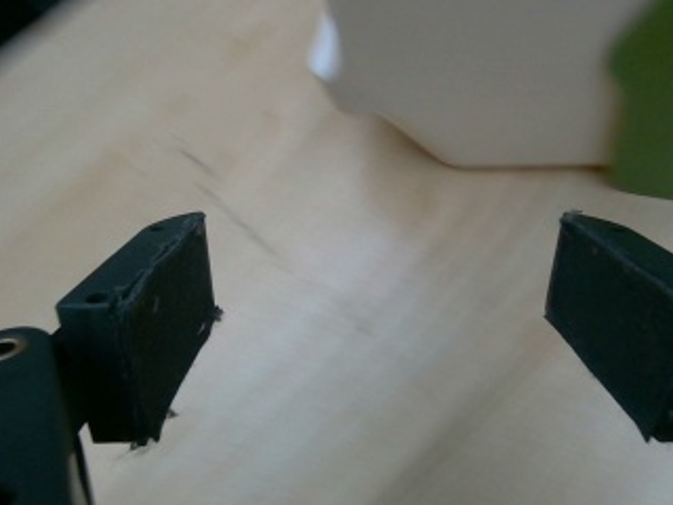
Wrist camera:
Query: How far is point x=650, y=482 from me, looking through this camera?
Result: 13.3 centimetres
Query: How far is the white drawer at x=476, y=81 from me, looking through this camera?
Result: 15.3 centimetres
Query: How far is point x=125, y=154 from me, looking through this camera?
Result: 26.0 centimetres
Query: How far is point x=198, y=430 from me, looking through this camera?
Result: 17.6 centimetres
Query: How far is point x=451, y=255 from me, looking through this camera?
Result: 18.2 centimetres
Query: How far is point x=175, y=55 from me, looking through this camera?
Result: 29.2 centimetres
